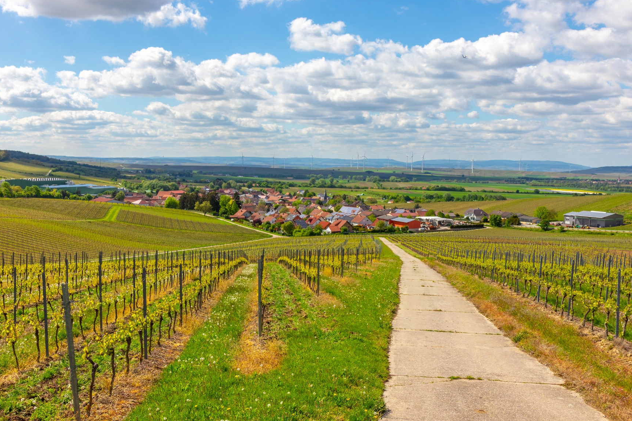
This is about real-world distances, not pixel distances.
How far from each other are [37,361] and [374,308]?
1177 centimetres

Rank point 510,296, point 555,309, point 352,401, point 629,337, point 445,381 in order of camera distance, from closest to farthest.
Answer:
point 352,401 → point 445,381 → point 629,337 → point 555,309 → point 510,296

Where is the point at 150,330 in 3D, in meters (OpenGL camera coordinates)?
(-4.79, -3.50, -12.19)

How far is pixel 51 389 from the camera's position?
28.5 ft

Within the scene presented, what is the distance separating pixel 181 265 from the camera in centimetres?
1926

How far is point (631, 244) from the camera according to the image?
5754 centimetres

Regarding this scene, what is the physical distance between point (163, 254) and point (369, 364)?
44.3 metres

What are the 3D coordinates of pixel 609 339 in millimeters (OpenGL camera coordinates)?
(9252, -4073, -13106)

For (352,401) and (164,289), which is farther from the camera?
(164,289)

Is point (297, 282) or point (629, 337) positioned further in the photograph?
point (297, 282)

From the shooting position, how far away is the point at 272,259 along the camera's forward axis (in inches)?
1706

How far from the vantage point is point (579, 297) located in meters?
17.3

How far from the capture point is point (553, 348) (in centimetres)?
1231

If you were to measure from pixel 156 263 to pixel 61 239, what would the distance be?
44.5 m

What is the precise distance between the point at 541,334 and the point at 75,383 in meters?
13.3

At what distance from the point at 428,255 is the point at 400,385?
134ft

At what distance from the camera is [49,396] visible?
8509 millimetres

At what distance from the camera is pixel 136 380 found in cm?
912

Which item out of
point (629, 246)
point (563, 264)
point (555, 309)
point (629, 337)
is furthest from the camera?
point (629, 246)

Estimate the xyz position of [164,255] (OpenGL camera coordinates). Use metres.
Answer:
(-16.94, -5.11, -47.26)

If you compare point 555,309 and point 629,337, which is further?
point 555,309

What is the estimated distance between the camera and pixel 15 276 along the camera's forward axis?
16789mm

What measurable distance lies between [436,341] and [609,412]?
5.76 m
